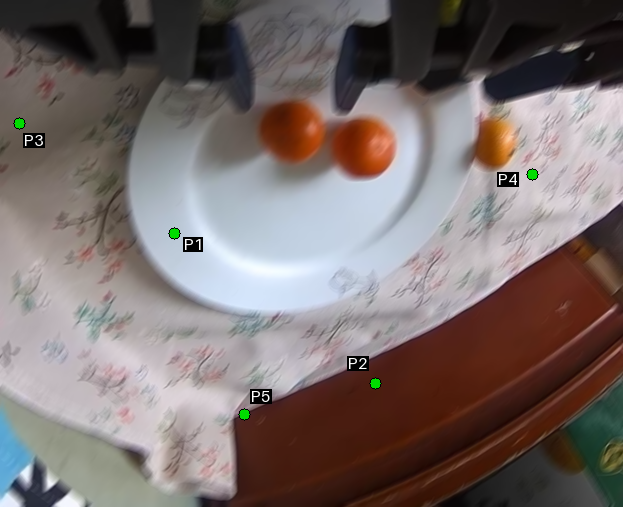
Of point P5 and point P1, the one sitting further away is point P5.
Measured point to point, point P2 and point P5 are 123 millimeters apart.
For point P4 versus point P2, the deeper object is point P2.
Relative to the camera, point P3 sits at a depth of 148 millimeters.
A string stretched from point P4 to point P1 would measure 284 millimeters.
